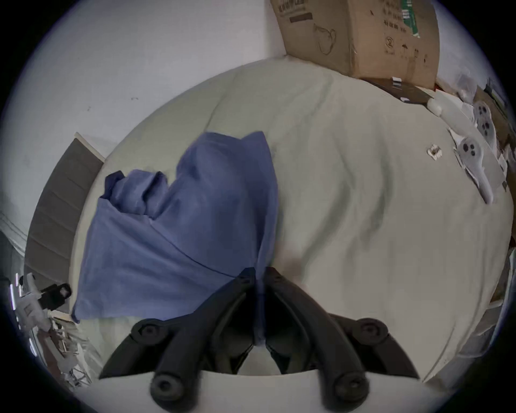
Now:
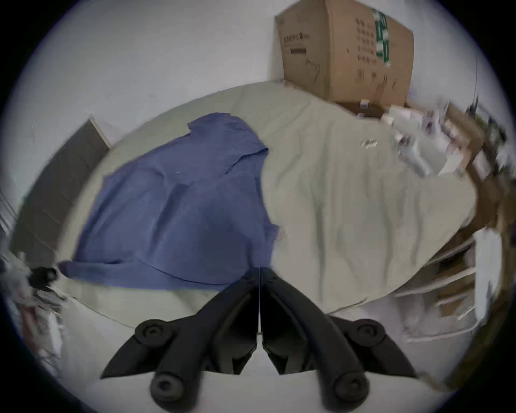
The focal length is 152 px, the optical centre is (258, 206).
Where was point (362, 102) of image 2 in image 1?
[394, 81]
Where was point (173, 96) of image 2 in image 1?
[158, 94]
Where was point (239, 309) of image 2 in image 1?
on the gripper
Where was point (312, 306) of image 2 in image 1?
on the gripper
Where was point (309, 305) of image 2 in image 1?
on the gripper
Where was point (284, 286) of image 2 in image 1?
on the gripper
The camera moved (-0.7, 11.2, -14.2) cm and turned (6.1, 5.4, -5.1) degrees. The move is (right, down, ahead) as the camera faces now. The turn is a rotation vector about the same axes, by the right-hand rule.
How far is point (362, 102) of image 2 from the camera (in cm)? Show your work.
Match in image 1: (394, 81)
Lens distortion: too large to triangulate
Depth ≈ 46.2 cm
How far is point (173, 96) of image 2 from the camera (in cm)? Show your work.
Match in image 1: (158, 94)
Lens distortion: too large to triangulate
Depth ≈ 77.2 cm
